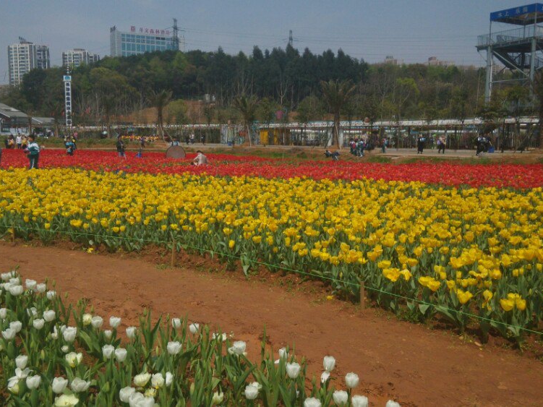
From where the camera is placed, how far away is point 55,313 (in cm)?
398

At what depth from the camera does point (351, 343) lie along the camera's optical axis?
4.65 metres

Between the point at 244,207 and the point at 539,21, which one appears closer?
the point at 244,207

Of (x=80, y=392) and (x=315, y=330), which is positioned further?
(x=315, y=330)

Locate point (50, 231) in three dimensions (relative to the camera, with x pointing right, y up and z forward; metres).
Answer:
(-3.51, -0.45, 8.30)

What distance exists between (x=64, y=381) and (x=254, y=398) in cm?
100

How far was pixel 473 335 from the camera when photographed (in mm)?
4881

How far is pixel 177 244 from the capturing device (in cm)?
735

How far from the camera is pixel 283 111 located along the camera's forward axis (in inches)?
2673

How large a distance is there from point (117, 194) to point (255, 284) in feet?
14.9

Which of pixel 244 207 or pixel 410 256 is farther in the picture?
pixel 244 207

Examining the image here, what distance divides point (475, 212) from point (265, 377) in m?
5.70

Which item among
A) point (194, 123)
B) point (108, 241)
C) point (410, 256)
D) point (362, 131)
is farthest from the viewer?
point (194, 123)

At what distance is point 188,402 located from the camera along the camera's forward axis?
131 inches

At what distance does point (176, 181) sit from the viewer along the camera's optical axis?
12004mm

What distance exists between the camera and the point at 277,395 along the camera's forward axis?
3067 millimetres

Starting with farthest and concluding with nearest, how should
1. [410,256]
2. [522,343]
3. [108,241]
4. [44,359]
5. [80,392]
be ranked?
[108,241] > [410,256] > [522,343] > [44,359] > [80,392]

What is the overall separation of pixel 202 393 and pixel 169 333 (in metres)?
1.17

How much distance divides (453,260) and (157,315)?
290 cm

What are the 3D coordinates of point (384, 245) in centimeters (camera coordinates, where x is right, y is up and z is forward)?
(133, -50, 631)

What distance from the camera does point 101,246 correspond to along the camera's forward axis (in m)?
8.06

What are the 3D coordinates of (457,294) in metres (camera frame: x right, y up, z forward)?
(1.61, -0.79, 4.65)

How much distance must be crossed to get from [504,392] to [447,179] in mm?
10503
